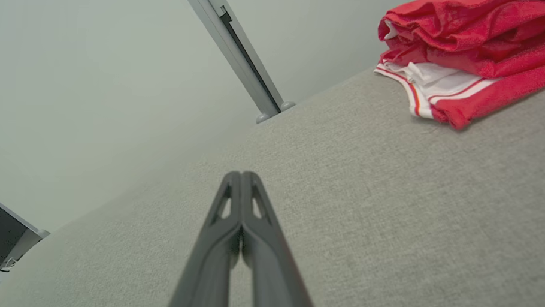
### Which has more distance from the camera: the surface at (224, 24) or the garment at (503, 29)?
The surface at (224, 24) is farther.

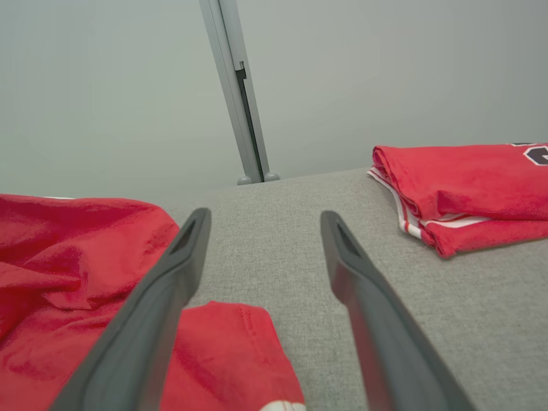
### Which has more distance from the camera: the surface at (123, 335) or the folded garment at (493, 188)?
The folded garment at (493, 188) is farther.

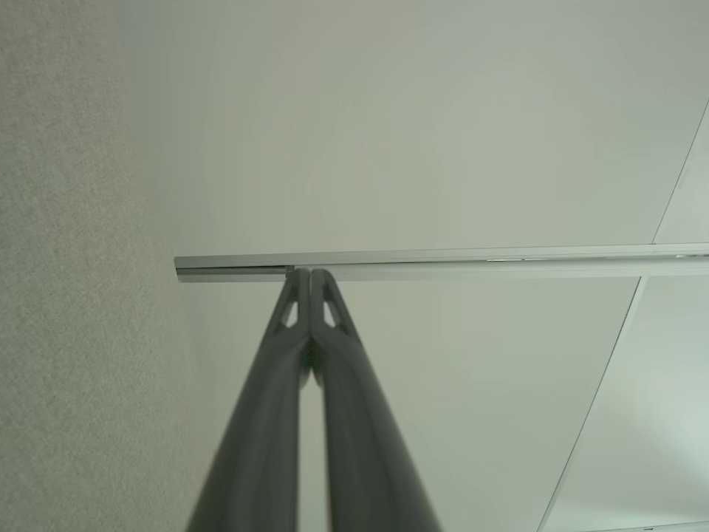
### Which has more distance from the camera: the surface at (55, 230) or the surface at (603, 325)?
The surface at (603, 325) is farther.

